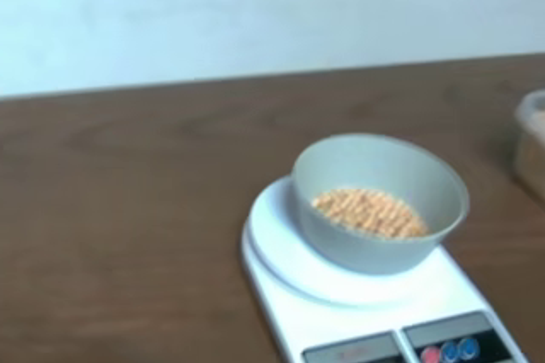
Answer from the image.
The depth at the scale is 0.359 metres.
Measured in 3D, the distance from the bowl at [355, 161] to the blue button at [469, 345] is 0.156 metres.
To fit around the bowl at [355, 161], the fingers should spread 0.115 metres.
Between the bowl at [355, 161] and the blue button at [469, 345], the one closer to the camera is the blue button.
